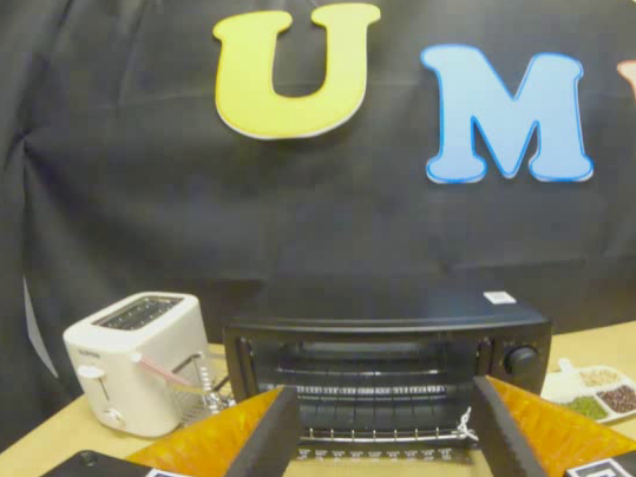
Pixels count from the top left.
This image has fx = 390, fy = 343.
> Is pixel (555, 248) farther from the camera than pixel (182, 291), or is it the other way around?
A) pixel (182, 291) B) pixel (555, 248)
A
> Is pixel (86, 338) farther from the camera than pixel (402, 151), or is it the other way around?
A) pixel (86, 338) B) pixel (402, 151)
B
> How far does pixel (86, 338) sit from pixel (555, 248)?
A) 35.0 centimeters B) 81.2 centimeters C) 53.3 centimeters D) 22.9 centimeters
B
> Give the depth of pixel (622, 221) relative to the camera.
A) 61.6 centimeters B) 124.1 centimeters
A
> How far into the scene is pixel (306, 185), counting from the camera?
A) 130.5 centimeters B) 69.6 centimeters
B
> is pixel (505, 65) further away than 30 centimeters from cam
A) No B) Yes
B
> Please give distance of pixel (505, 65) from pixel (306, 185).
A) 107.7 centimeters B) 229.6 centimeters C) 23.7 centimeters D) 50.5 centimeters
D
